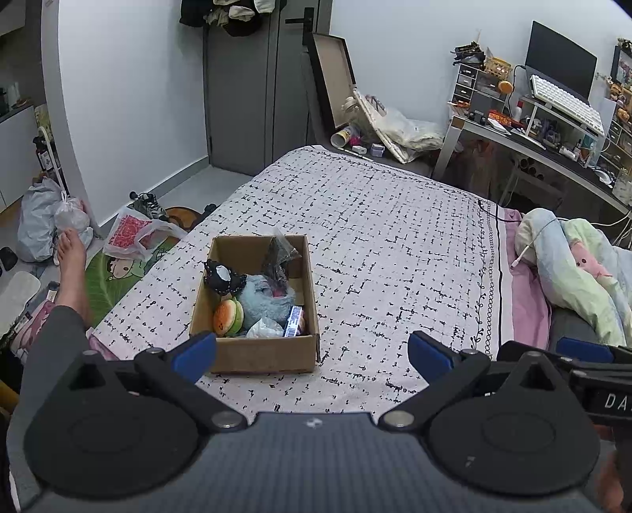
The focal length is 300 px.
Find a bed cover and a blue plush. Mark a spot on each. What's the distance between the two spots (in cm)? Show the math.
Bed cover: pixel (407, 251), depth ≈ 57.5 cm
Blue plush: pixel (257, 302), depth ≈ 39.8 cm
Gap across the image ≈ 27.7 cm
Depth gap = 57.5 − 39.8 = 17.7 cm
Total distance = √(gap across the image² + depth gap²) = √(27.7² + 17.7²) = 32.9 cm
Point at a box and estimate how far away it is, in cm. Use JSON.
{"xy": [240, 251], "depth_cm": 47.3}
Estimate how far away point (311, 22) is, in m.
1.025
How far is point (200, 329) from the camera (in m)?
0.352
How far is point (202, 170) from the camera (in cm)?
174.6
